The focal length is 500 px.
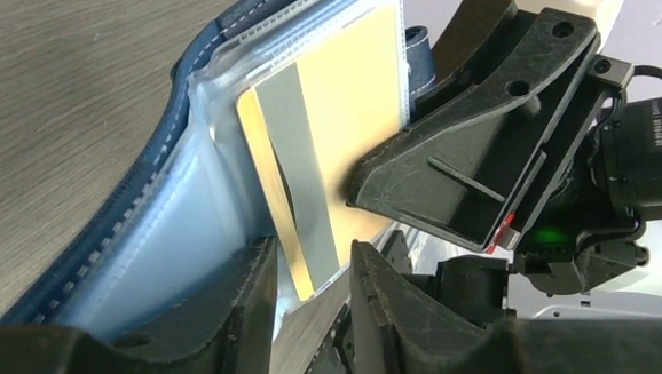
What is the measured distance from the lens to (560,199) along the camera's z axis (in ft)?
0.912

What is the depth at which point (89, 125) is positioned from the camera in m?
0.265

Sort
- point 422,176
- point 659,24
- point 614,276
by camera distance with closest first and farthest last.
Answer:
point 422,176 < point 614,276 < point 659,24

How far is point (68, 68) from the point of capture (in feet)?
0.838

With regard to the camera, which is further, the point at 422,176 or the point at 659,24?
the point at 659,24

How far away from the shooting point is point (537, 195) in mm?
208

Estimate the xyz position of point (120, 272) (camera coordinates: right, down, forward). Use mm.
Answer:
(-41, 17, 94)

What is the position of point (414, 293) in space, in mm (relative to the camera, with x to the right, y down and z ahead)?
(16, 21, 98)

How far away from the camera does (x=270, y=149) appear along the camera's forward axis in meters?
0.125

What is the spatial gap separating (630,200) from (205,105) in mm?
240

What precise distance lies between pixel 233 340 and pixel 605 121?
0.247 metres

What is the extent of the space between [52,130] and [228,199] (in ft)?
0.569

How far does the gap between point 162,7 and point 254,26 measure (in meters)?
0.233

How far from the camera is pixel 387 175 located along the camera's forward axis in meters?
0.156

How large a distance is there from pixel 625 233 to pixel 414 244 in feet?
1.257

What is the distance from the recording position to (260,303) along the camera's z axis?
0.107 metres

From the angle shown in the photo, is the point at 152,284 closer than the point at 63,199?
Yes

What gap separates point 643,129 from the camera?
25.2 centimetres

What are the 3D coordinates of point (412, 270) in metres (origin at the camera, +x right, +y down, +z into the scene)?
(0.107, 0.110, 0.652)

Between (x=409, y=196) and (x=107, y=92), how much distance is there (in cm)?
19.4

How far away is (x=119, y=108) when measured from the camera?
11.12 inches

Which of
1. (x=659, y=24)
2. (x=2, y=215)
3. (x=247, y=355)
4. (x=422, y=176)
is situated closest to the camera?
(x=247, y=355)

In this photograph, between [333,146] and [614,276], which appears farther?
[614,276]
